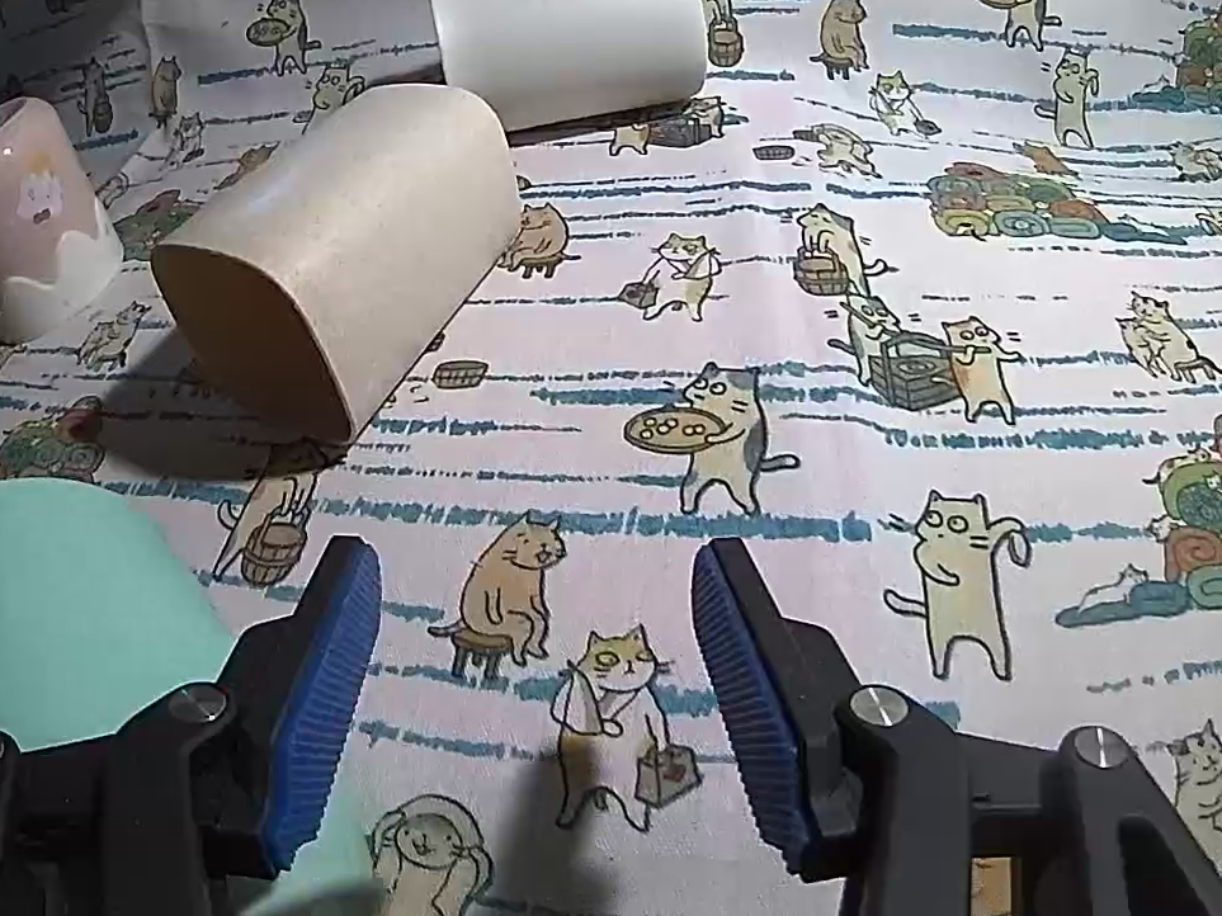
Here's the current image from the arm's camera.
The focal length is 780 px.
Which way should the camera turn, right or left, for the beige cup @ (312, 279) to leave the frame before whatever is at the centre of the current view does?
right
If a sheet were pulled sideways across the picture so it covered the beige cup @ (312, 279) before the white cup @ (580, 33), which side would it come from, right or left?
left
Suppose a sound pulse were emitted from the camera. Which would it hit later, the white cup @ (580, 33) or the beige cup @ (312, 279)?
the white cup
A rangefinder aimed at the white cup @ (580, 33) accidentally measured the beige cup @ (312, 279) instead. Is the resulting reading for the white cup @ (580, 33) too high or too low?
too low
